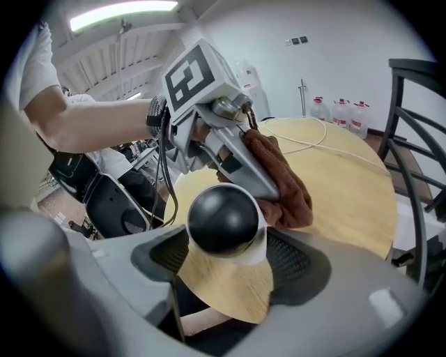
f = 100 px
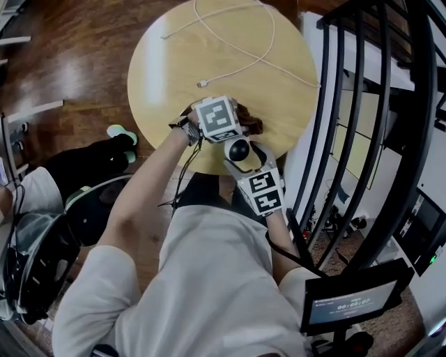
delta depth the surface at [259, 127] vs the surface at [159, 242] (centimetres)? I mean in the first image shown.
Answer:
40.1
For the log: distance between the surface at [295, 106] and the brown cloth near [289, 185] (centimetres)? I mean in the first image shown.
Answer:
189.9
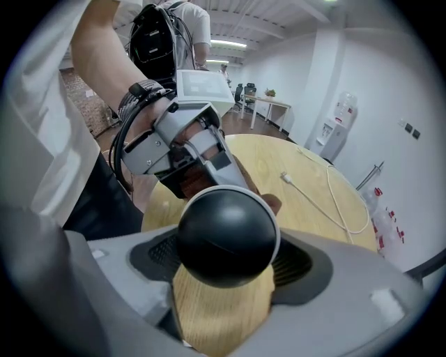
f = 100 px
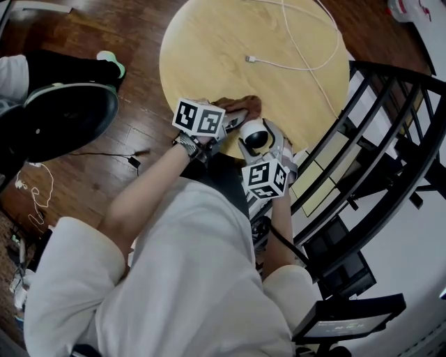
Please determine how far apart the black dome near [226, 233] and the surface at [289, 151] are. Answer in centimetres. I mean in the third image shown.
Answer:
35.9
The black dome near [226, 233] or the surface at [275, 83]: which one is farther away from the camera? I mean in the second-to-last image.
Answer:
surface at [275, 83]
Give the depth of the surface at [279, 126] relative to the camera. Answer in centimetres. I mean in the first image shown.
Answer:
37.5
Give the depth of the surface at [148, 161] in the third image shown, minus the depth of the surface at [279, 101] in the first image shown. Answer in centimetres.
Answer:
-130.1
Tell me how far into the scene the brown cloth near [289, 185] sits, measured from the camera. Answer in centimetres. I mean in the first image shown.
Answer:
10.8
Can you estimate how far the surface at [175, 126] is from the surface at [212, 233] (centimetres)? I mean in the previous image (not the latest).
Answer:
10.0
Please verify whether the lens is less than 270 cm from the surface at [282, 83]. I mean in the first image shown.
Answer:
yes
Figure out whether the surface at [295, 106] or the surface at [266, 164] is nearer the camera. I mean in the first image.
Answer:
surface at [266, 164]
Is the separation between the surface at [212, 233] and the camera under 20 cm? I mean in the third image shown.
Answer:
yes
